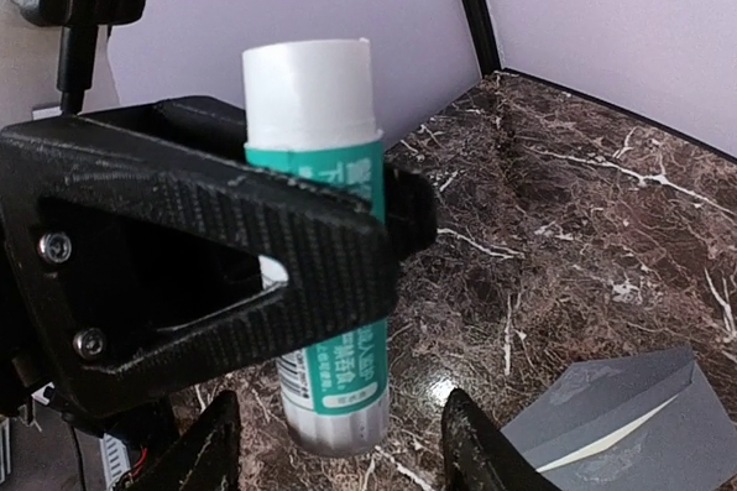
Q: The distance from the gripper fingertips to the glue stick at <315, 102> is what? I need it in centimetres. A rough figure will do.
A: Roughly 7 centimetres.
